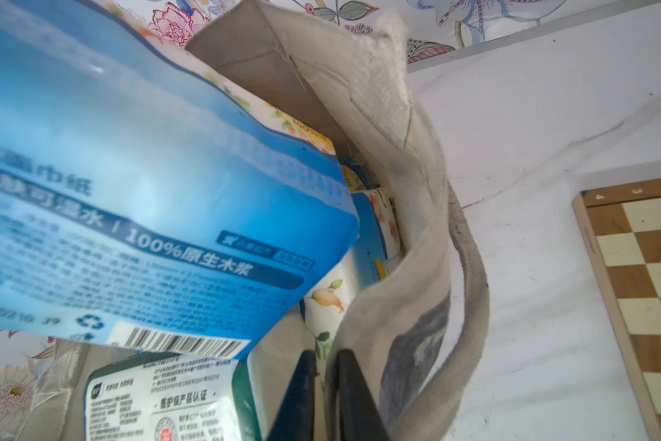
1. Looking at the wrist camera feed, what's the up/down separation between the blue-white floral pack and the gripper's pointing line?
6 centimetres up
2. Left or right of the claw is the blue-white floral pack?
Left
